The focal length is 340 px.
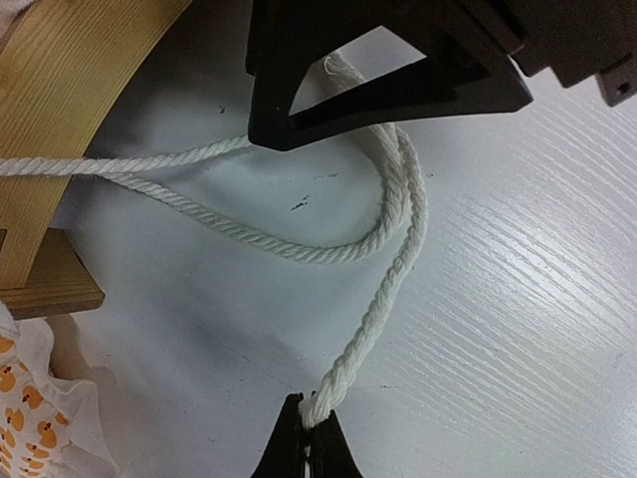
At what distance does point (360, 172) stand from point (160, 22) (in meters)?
0.099

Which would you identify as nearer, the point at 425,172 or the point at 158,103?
the point at 425,172

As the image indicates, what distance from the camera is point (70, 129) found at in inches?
3.88

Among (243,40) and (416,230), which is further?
(243,40)

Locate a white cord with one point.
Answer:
[395, 199]

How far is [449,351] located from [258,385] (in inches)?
3.27

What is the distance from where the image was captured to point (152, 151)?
0.528 ft

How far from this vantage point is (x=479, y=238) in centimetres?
12.1

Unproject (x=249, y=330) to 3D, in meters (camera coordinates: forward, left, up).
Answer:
(0.142, 0.026, -0.042)

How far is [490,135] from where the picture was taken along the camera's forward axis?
0.122 metres

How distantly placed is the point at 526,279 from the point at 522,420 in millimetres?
63

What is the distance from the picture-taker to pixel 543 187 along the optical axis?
11.5 cm

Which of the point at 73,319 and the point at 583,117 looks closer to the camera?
the point at 583,117

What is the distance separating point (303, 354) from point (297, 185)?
0.231 ft

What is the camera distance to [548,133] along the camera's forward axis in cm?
11.5

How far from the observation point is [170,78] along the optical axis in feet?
0.531

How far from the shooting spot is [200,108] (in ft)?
0.509

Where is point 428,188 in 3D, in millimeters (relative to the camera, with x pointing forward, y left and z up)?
(127, -47, 18)
